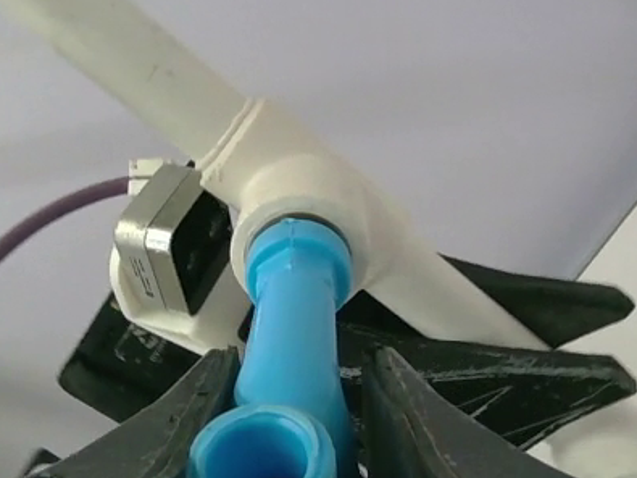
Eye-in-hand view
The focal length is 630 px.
Input: Along the viewing direction, how far away is the spot at [226, 189]?
Output: about 0.19 meters
Input: Q: distance between the spot at [42, 370] and the spot at [226, 189]?
Output: about 0.62 meters
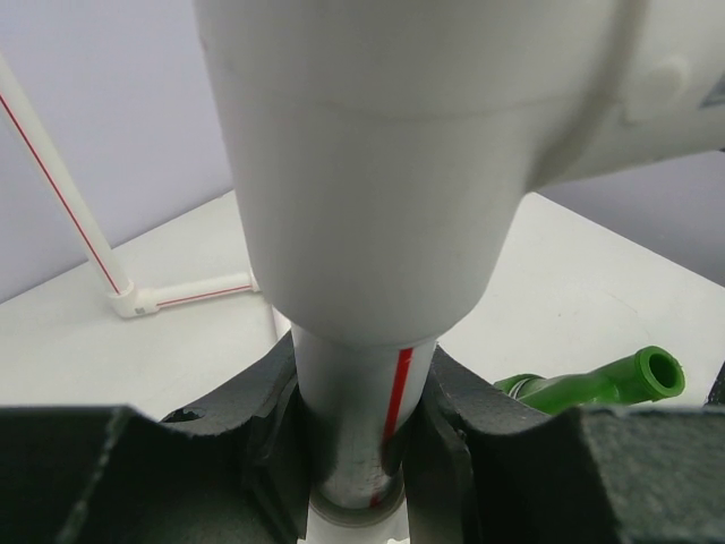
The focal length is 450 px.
Input: Along the viewing direction, how far away is the spot at [394, 195]?
Output: about 0.05 meters
Input: Q: distance between the spot at [54, 93] and the spot at [139, 109]?
Output: about 0.09 meters
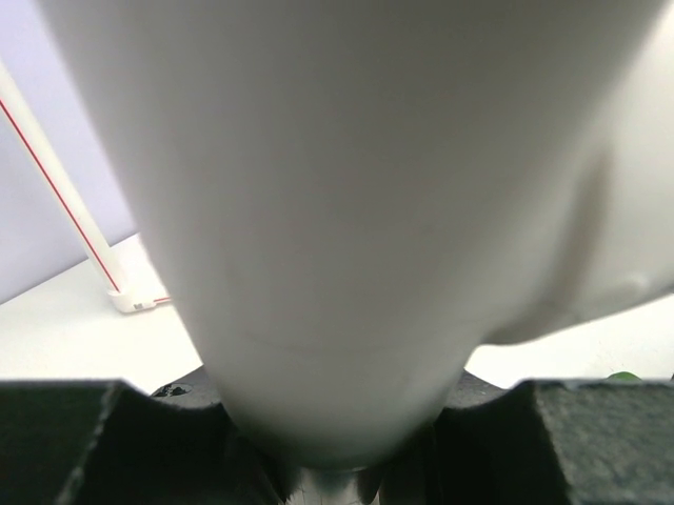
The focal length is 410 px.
Input: Along the viewing direction, how far away is the spot at [10, 330]?
Output: about 0.53 meters
Input: Q: distance between the spot at [10, 330] and the spot at [567, 363]?
Output: about 0.72 meters
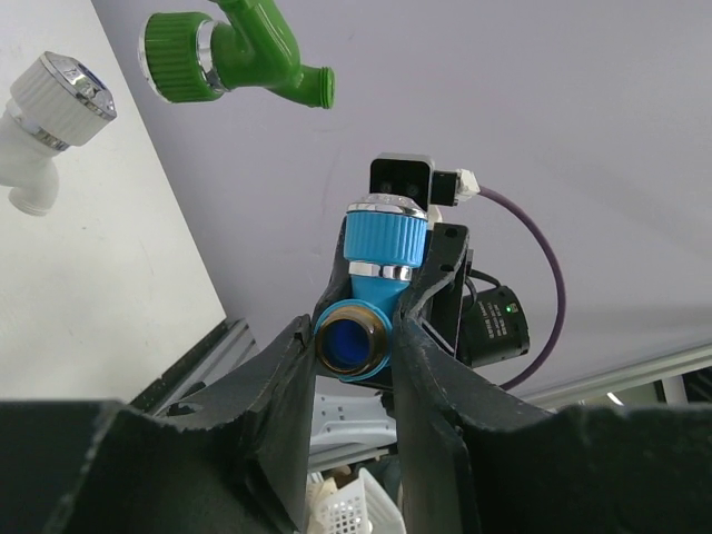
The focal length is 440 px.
Input: Along the viewing direction, how far away is the spot at [350, 41]?
Output: about 0.65 meters
Input: Q: distance between the spot at [350, 41] and the spot at [403, 105]?
Output: about 0.12 meters
